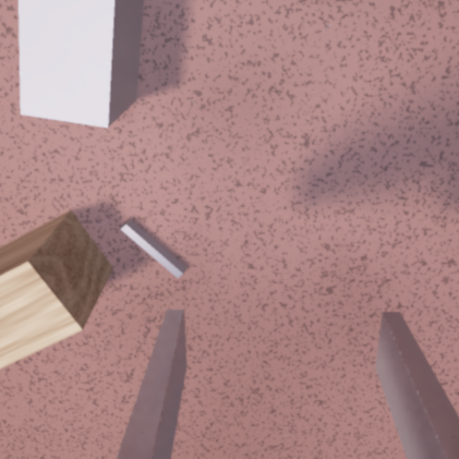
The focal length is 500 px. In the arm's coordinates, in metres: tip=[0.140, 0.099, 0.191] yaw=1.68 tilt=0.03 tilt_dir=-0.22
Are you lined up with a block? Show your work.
Block: pixel (80, 25)
Spot straight below the gripper: (271, 208)
Gap right in the image ≈ -0.063 m
Gap up in the image ≈ 0.080 m
Image right, in the arm's axes = (cos(yaw), sin(yaw)) = (cos(1.68), sin(1.68)) = (-0.109, 0.994)
Image up, in the arm's axes = (-sin(yaw), cos(yaw)) = (-0.994, -0.109)
Move = gap right × image right + gap up × image up = -0.063 × (-0.109, 0.994) + 0.080 × (-0.994, -0.109) = (-0.073, -0.071) m
New position = tip + move = (0.140, 0.099) + (-0.073, -0.071) = (0.067, 0.028) m
Length of the move = √((-0.073)² + (-0.071)²) = 0.102 m
Lined up (within 0.02 m)? 0.102 ≥ 0.02, so no
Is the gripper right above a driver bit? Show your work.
Driver bit: pixel (153, 248)
Spot straight below the gripper: (271, 208)
Gap right in the image ≈ -0.053 m
Gap up in the image ≈ -0.017 m
Image right, in the arm's axes = (cos(yaw), sin(yaw)) = (cos(1.68), sin(1.68)) = (-0.109, 0.994)
Image up, in the arm's axes = (-sin(yaw), cos(yaw)) = (-0.994, -0.109)
Move = gap right × image right + gap up × image up = -0.053 × (-0.109, 0.994) + (-0.017) × (-0.994, -0.109) = (0.023, -0.051) m
New position = tip + move = (0.140, 0.099) + (0.023, -0.051) = (0.163, 0.048) m
Length of the move = √(0.023² + (-0.051)²) = 0.056 m
Lined up (within 0.02 m)? 0.056 ≥ 0.02, so no
